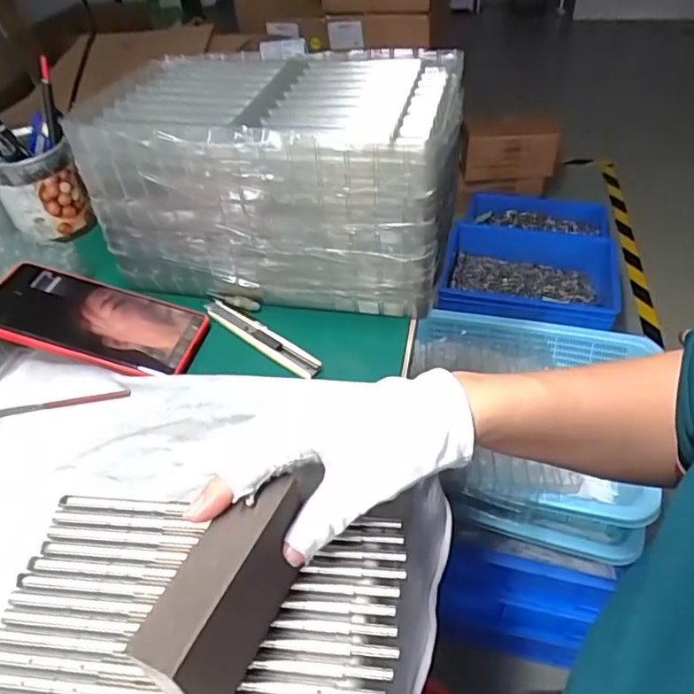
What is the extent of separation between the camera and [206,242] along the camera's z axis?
45.6 cm

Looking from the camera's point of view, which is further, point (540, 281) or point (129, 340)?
point (540, 281)

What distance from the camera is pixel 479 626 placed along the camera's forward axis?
916mm

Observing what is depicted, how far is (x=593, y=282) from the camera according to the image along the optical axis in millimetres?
1464

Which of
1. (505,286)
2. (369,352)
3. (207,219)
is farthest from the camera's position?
(505,286)

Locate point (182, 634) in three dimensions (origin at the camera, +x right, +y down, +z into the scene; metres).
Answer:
(-0.065, 0.114, 0.229)

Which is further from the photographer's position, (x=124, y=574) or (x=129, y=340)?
(x=129, y=340)

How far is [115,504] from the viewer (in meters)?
0.36

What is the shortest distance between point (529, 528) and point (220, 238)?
529mm

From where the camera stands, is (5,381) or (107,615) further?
(5,381)

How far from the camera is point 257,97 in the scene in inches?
17.17

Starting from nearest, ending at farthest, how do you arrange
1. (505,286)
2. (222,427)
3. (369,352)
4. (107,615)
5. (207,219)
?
(107,615) → (222,427) → (207,219) → (369,352) → (505,286)

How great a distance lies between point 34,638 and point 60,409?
0.541ft

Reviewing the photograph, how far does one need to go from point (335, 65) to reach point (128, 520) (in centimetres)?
38.2

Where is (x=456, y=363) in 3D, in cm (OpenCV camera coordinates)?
(16.5, 2.5, 87.6)

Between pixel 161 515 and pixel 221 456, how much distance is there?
52mm

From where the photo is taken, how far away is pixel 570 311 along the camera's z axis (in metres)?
1.26

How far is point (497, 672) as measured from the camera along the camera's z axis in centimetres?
115.5

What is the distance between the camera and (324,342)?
0.50 metres

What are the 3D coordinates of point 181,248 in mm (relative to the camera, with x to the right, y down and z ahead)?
(-133, -79, 466)

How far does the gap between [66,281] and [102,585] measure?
0.25 m

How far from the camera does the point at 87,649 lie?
0.979 feet

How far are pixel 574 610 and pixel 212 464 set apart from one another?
0.65 meters
